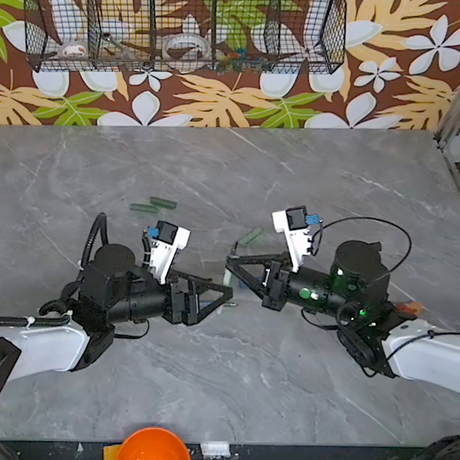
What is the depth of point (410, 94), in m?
1.18
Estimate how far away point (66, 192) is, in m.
1.13
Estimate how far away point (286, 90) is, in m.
1.18
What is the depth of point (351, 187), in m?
1.13
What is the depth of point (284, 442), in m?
0.81
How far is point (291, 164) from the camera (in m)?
1.18
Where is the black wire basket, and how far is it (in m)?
(97, 18), 0.987 m
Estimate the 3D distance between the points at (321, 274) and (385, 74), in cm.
60.5
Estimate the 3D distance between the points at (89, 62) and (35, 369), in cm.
53.8
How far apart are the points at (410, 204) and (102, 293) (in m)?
0.74
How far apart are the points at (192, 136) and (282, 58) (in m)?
0.28
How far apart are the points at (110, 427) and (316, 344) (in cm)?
37.9
